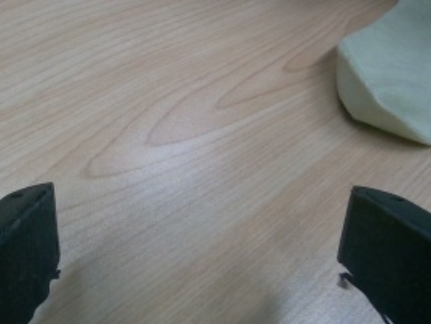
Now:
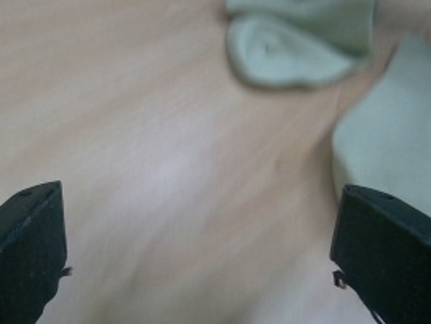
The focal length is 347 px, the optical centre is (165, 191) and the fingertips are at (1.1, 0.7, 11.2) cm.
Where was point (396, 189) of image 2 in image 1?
[395, 89]
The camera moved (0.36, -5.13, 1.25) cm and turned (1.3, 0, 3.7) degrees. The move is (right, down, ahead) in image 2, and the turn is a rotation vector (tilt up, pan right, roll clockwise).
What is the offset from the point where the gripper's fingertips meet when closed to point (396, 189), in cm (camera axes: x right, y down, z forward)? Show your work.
Same point in image 1: (395, 89)
Lens distortion: small
Corrected for the turn = (395, 89) rotated by (-1.3, 0, -3.7) degrees = (387, 83)
Parallax in y = 83 - 189 = -106 px
Pixels from centre = 83 - 191 = -108 px
Depth = (focal length × move down - pixels from centre × move ahead) / parallax = (347 × (-5.13) - (-108) × 1.25) / (-106) = (-1780.11 - (-135)) / (-106) = -1645.11 / (-106) = 15.5 cm
Right of the camera = (x - centre x) × depth / focal length = (396 - 165) × 15.5 / 347 = 10.3 cm
Down from the camera = (y - centre y) × depth / focal length = (189 - 191) × 15.5 / 347 = -0.1 cm
From the fingertips = (right, down, depth) - fingertips = (10.3, -0.1, 15.5) - (1.1, 0.7, 11.2) = (9.2, -0.8, 4.3) cm
Would the fingertips close on that exact spot? no
